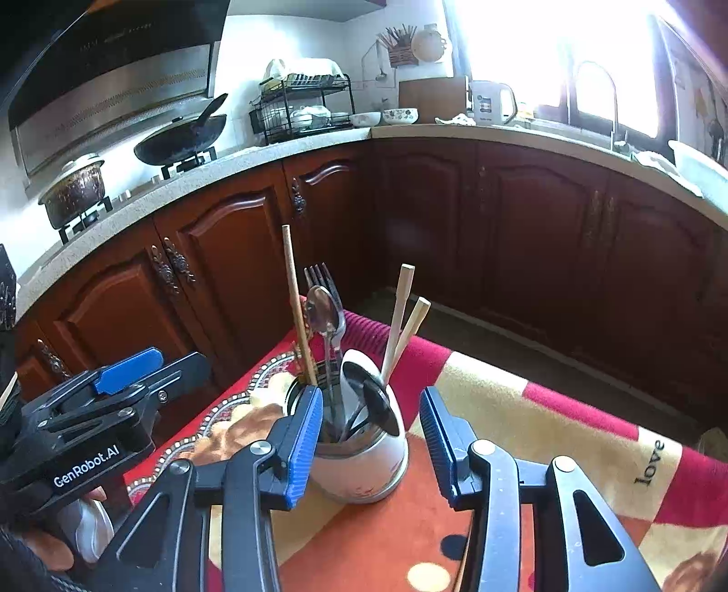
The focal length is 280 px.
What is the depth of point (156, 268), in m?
0.530
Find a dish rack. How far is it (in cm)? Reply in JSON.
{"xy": [271, 112], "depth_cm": 96.7}
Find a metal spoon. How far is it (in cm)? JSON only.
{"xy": [322, 311], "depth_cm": 21.5}
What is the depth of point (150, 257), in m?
0.507
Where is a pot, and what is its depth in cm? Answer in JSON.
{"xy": [180, 140], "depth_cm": 54.3}
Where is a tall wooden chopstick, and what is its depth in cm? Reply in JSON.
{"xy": [408, 270], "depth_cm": 17.0}
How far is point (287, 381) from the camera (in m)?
0.385
